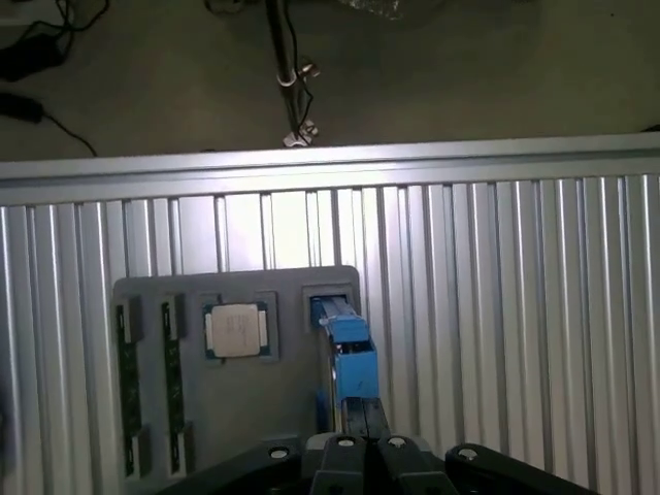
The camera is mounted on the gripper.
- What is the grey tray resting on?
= The grey tray is resting on a ridged silver metal surface.
- So is the black stand pole at (281,45) further from the camera than 240 millimetres, would you say?
= Yep.
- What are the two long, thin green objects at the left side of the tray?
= Computer memory sticks (RAM)
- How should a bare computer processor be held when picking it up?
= Gently, by its edges
- Is the square silver processor chip at (239,329) less than 200 millimetres out from the lens?
= Nope.
